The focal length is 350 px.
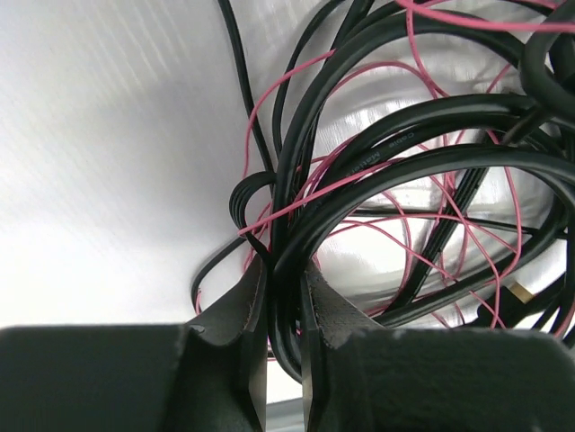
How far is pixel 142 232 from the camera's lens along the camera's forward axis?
15.5 centimetres

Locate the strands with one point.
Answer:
[359, 162]

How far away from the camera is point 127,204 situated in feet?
0.48

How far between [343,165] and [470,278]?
0.10 meters

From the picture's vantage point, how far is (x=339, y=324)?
7.6cm

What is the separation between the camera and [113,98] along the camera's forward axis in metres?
0.12

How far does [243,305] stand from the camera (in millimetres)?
90

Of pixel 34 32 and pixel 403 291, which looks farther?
pixel 403 291

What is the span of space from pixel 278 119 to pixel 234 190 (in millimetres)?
30

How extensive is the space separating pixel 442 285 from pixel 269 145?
113mm

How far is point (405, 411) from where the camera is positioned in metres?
0.03

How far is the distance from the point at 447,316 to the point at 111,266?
0.572 ft

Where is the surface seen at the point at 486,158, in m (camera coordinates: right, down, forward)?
(0.059, -0.019, 0.105)

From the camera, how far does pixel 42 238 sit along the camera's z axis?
0.512 ft

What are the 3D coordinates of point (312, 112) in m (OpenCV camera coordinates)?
(0.007, -0.032, 0.105)

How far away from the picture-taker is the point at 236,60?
4.34 inches

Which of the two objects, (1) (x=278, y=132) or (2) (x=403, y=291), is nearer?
(1) (x=278, y=132)

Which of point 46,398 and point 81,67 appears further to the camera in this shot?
point 81,67
